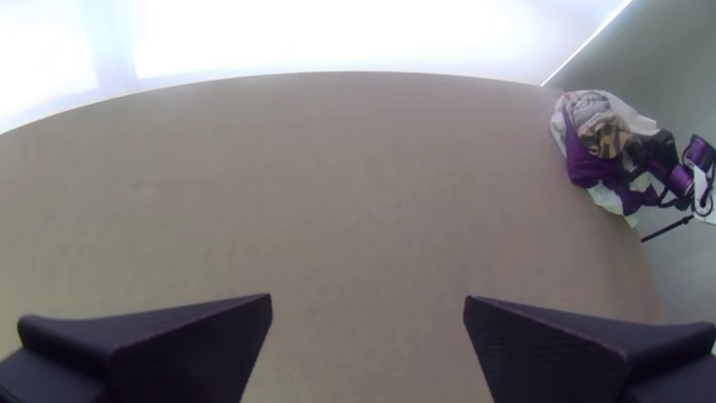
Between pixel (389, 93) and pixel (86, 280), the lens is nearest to pixel (86, 280).
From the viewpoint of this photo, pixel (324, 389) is 0.284 metres away.
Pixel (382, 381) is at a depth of 0.305 metres.
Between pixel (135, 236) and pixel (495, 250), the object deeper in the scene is pixel (495, 250).
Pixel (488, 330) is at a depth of 0.090 metres.
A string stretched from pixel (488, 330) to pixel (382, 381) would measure 0.258 metres.
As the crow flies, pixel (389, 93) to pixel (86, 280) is 0.463 metres.
